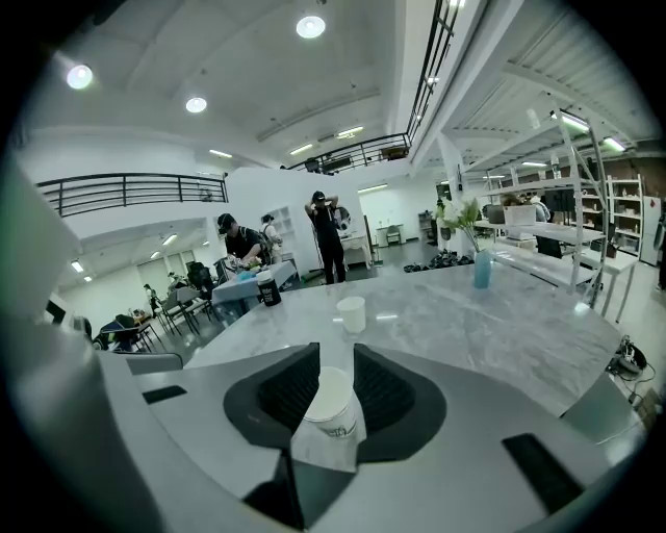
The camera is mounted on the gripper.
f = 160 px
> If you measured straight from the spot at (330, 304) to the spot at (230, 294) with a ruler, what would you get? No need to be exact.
About 1.3 meters
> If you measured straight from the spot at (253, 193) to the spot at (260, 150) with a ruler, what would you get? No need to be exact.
About 3.1 meters
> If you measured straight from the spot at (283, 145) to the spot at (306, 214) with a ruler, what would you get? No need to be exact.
About 4.3 meters
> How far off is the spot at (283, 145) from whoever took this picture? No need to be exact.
About 5.3 meters
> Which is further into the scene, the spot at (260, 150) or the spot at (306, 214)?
The spot at (260, 150)
